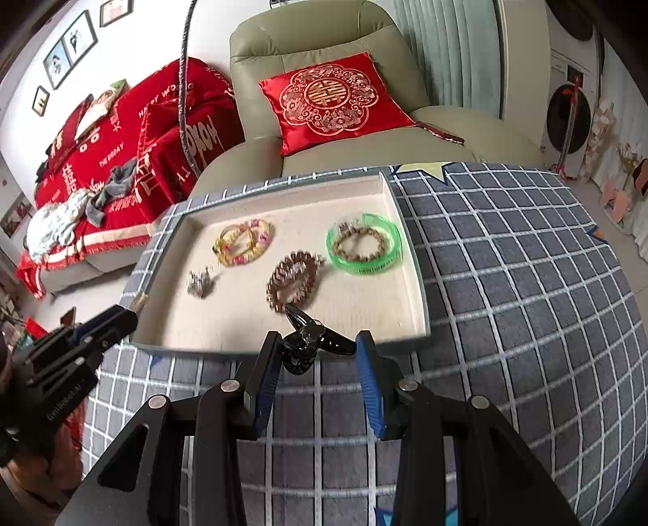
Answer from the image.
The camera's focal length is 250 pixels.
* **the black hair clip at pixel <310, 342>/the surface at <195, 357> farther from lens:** The surface at <195, 357>.
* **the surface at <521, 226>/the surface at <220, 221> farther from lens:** The surface at <220, 221>.
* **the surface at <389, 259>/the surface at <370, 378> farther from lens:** The surface at <389, 259>.
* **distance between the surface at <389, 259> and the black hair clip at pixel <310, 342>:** 0.14 m.
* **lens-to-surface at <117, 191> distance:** 0.83 m.
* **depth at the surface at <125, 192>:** 0.83 m.
